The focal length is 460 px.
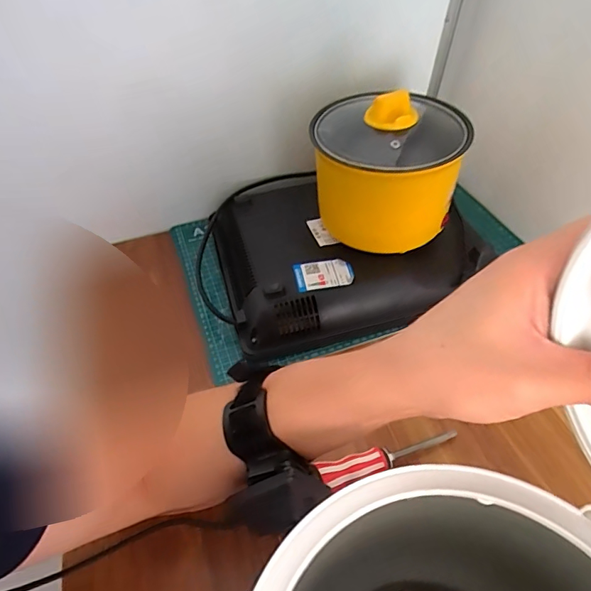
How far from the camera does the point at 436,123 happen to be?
56.8cm

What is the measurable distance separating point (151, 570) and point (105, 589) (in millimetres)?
36

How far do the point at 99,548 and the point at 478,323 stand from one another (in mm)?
352

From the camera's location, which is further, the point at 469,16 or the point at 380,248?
the point at 469,16

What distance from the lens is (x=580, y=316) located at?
20.3 centimetres

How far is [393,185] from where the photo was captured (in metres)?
0.464

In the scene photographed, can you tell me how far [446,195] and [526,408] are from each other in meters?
0.345

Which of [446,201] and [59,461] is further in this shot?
[59,461]

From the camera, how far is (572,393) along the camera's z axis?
0.197 meters

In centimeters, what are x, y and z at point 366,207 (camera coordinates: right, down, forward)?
(7.6, -9.5, 49.0)

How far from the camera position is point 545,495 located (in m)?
0.236

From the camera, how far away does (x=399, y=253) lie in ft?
1.810

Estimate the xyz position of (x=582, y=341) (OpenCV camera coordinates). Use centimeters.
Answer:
(13.0, 2.1, 20.7)

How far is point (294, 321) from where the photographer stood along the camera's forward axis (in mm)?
517

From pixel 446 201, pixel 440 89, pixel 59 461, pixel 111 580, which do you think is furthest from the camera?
pixel 440 89

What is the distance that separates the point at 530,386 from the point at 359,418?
0.097 meters

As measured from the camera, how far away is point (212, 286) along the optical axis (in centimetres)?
62.0

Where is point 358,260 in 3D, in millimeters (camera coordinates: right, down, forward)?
(77, -43, 559)

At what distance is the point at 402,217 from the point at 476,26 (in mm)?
334

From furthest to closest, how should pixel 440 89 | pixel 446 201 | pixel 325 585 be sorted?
pixel 440 89 → pixel 446 201 → pixel 325 585

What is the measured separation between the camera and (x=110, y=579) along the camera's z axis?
36.6cm

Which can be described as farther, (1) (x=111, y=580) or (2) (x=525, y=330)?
(1) (x=111, y=580)

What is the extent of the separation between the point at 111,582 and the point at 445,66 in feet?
2.387
